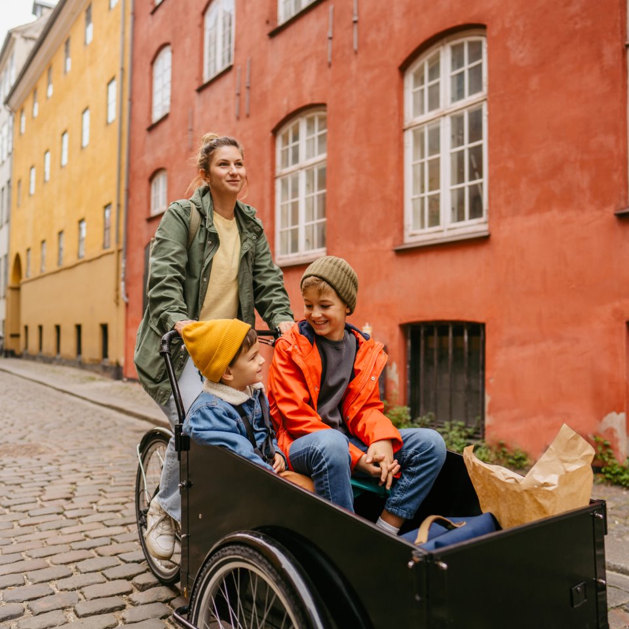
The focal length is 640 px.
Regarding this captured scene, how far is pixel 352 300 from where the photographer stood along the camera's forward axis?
2.88 metres

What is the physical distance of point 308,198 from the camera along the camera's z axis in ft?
31.4

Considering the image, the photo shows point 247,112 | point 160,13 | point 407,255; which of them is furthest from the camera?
point 160,13

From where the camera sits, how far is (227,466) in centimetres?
222

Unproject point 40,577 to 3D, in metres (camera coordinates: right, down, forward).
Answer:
(-1.39, 1.34, 3.28)

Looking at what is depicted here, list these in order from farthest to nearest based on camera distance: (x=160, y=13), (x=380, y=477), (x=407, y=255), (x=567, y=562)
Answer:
(x=160, y=13) > (x=407, y=255) > (x=380, y=477) > (x=567, y=562)

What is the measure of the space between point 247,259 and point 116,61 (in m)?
15.9

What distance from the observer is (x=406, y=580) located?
4.92 feet

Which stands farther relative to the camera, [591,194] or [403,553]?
[591,194]

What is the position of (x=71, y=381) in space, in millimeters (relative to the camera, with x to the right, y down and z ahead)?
(-5567, 1536, 14727)

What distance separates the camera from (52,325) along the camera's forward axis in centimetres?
2223

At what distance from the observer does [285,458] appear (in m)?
2.56

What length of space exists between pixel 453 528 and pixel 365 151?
6576 millimetres

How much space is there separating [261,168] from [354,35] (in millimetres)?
2840

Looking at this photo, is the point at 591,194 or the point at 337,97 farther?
the point at 337,97

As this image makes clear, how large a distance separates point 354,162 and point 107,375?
1036cm

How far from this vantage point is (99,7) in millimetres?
18359

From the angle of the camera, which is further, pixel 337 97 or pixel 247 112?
pixel 247 112

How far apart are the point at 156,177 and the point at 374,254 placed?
8.37 metres

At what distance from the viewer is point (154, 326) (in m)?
2.98

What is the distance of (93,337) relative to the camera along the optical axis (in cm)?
1775

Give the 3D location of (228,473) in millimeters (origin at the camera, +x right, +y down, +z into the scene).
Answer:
(-296, 547, 2215)

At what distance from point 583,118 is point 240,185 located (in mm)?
3735
